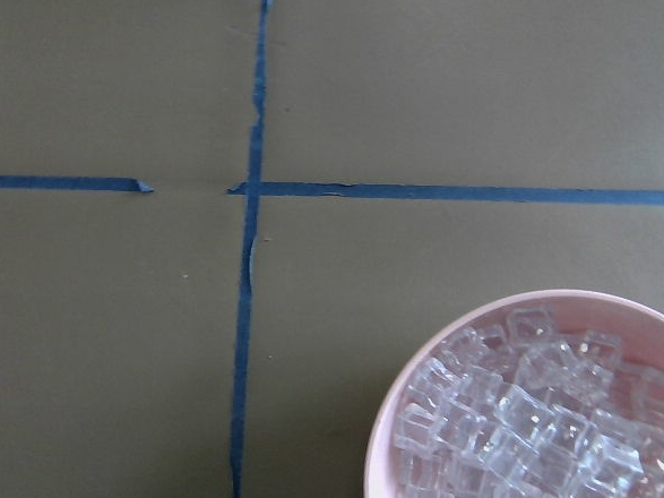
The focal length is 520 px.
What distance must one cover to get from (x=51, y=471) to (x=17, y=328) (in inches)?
4.22

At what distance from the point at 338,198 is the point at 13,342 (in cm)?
26.4

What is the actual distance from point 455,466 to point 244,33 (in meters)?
0.332

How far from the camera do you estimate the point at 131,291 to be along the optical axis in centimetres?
38.6

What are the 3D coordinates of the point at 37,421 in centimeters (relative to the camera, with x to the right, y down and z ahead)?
(-21.6, 12.7, 38.5)

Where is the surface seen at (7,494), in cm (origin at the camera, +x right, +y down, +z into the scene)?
(-23.8, 18.0, 38.4)

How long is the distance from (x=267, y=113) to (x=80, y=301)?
0.640 feet

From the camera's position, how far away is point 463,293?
0.366 meters

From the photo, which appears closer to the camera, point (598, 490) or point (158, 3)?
point (598, 490)

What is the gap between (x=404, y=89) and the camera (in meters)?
0.380

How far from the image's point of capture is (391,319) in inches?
14.54

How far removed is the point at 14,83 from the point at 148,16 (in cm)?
11.5

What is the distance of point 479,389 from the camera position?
30.7cm

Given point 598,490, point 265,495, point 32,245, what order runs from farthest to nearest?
point 32,245, point 265,495, point 598,490

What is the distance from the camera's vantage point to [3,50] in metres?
0.407

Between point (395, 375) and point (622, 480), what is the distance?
149mm

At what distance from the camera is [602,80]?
1.210 ft

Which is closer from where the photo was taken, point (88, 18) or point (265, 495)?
point (265, 495)

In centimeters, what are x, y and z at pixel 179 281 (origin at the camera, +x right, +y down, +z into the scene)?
(-11.1, 2.4, 38.4)

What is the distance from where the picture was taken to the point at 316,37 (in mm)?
388

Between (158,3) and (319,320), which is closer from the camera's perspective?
(319,320)

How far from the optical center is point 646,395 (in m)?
0.299

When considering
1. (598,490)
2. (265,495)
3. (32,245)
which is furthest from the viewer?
(32,245)
